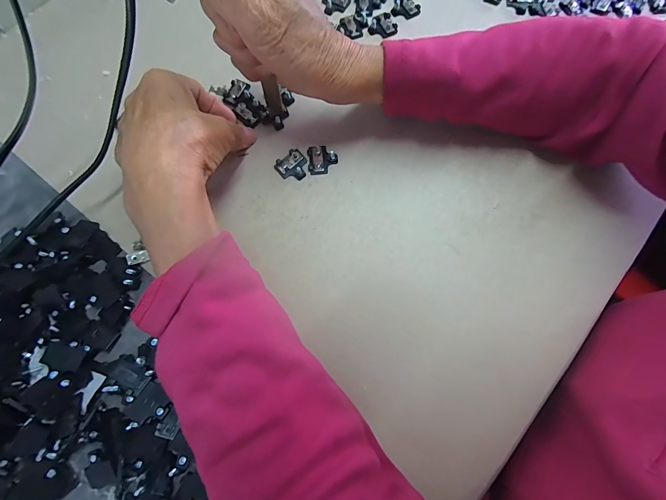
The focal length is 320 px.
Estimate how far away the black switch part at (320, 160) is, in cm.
26.6
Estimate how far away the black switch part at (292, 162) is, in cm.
26.5
